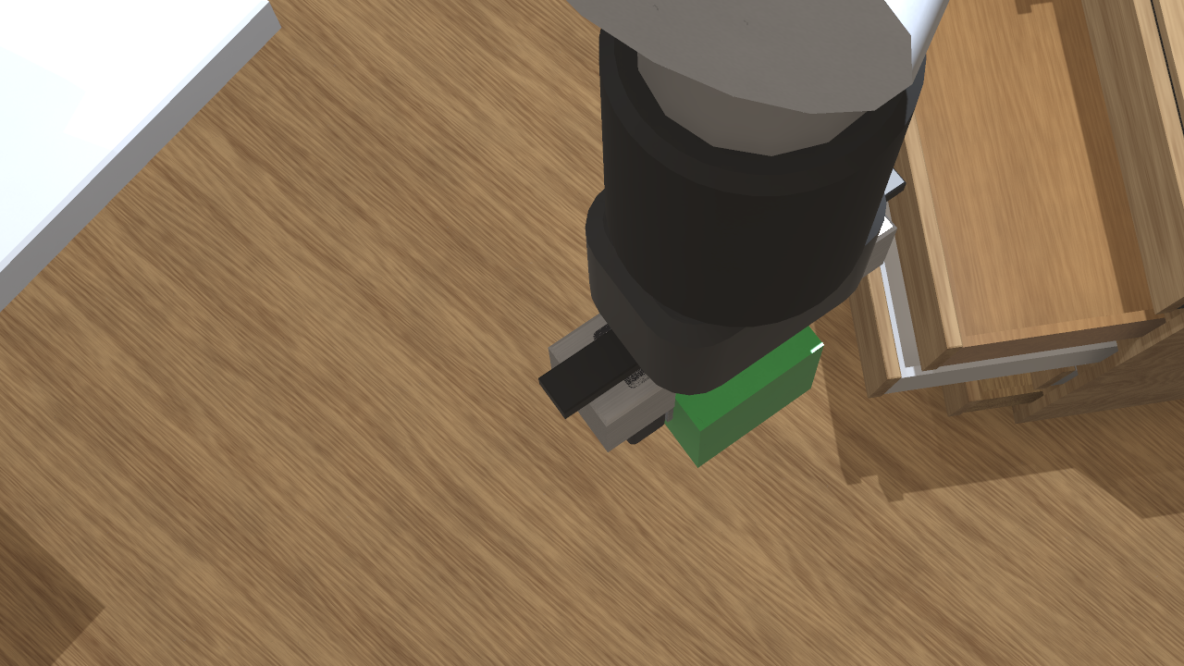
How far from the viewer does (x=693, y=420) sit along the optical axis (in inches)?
17.44

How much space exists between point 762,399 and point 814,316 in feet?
0.21

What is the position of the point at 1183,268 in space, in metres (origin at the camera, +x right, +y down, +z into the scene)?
(0.412, -0.045, 1.061)

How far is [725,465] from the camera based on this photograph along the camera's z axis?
1.53m

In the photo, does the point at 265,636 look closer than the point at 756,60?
No

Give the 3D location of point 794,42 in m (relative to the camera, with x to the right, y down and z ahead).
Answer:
(0.030, -0.043, 0.225)

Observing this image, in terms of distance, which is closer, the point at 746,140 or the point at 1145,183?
the point at 746,140

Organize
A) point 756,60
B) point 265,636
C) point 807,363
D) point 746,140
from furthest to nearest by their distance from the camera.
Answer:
point 265,636, point 807,363, point 746,140, point 756,60

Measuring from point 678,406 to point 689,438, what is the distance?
0.02 metres

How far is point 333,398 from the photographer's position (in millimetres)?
1543

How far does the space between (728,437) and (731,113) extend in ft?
0.70

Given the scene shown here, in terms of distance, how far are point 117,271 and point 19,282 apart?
0.98m

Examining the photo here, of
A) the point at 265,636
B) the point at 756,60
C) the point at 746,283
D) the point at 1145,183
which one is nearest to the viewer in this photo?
the point at 756,60

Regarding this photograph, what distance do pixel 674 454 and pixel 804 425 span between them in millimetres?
134

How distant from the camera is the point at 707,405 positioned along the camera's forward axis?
1.458ft

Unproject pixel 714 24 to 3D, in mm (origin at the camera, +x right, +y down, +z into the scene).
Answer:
(19, -47, 231)

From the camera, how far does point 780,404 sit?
482 mm

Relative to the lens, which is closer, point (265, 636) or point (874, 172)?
point (874, 172)

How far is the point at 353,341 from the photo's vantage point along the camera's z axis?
5.104ft

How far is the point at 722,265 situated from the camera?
0.32 metres

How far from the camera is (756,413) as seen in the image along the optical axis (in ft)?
1.54

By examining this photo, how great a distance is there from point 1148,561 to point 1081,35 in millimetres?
547

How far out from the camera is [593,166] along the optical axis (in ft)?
5.24
